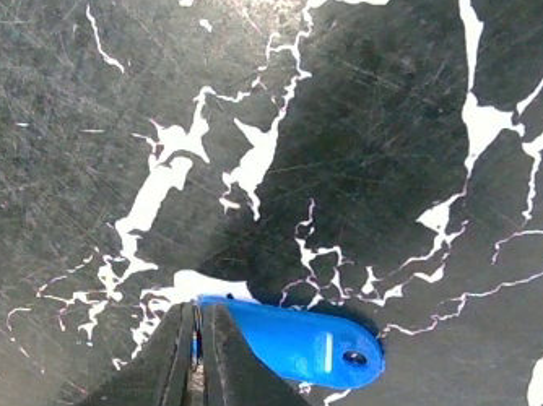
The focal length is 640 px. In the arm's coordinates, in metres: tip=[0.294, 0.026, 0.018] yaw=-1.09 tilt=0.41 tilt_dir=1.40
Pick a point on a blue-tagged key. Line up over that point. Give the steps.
Blue-tagged key: pixel (309, 348)
Spot straight below the gripper: (206, 301)
Offset right in the image ≈ 0.027 m
Offset up in the image ≈ -0.003 m
Image right, in the arm's axes = (cos(yaw), sin(yaw)) = (cos(-1.09), sin(-1.09)) = (0.462, -0.887)
Image up, in the arm's axes = (-sin(yaw), cos(yaw)) = (0.887, 0.462)
Move = offset right × image right + offset up × image up = 0.027 × (0.462, -0.887) + (-0.003) × (0.887, 0.462) = (0.010, -0.025) m
Target = tip + move = (0.294, 0.026) + (0.010, -0.025) = (0.304, 0.001) m
Length of the move = √(0.010² + (-0.025)²) = 0.027 m
Already lined up (within 0.02 m)? 0.027 ≥ 0.02, so no
